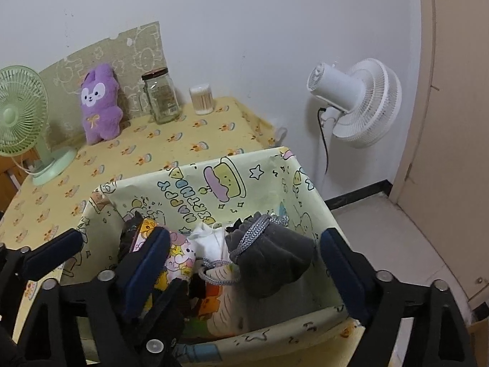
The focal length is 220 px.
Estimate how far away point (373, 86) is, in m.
0.501
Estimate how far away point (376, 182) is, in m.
1.128
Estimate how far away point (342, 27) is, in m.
0.593
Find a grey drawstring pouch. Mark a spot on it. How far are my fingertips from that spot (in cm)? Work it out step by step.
Where the fingertips would meet: at (246, 232), depth ≈ 12.9 cm
Grey drawstring pouch: at (271, 255), depth ≈ 13.3 cm
Forward = object depth - fingertip depth = 13.3 - 12.9 = 0.4 cm
Right of the fingertips ≈ 1.6 cm
Down from the fingertips ≈ 1.6 cm
Distance = √(forward² + right² + down²) = √(0.4² + 1.6² + 1.6²) = 2.3 cm
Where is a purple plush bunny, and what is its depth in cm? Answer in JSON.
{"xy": [102, 114], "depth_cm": 49.0}
